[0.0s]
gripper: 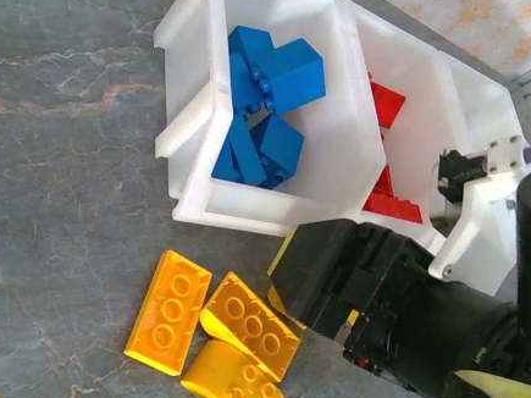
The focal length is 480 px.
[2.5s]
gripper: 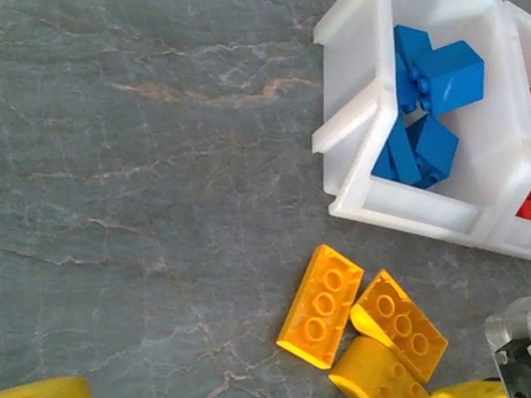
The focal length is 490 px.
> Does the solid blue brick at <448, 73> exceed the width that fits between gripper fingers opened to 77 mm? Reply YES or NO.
NO
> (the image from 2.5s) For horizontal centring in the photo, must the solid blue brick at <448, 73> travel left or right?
left
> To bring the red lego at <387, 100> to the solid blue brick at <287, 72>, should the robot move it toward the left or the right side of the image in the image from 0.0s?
left
